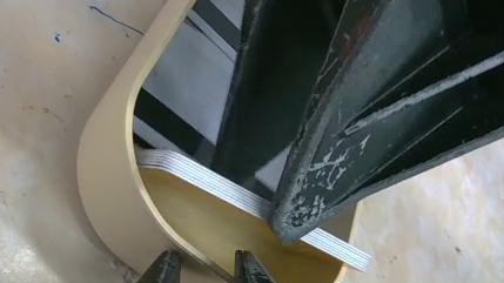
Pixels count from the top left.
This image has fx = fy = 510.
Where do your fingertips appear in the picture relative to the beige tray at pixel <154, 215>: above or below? below
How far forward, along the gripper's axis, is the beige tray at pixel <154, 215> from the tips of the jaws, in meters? 0.005 m
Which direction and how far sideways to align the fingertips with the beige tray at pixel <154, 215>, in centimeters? left: 1.4 cm
